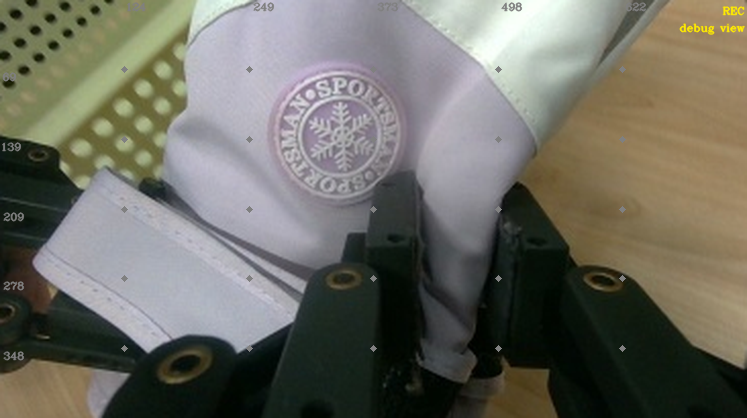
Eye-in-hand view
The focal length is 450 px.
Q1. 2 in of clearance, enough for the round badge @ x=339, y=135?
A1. yes

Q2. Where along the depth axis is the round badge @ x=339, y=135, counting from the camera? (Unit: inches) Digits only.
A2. 3.6

